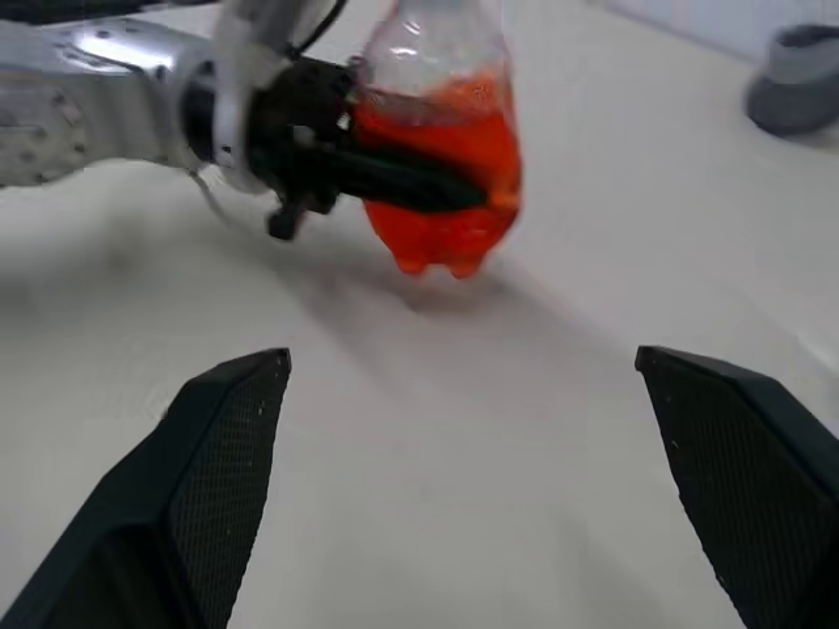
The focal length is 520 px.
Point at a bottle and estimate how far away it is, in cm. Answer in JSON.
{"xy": [435, 81], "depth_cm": 22.3}
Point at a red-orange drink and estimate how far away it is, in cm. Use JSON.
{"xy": [462, 125], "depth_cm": 22.7}
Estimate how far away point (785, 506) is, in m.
0.063
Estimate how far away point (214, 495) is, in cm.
6.8
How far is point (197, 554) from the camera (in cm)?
6.3
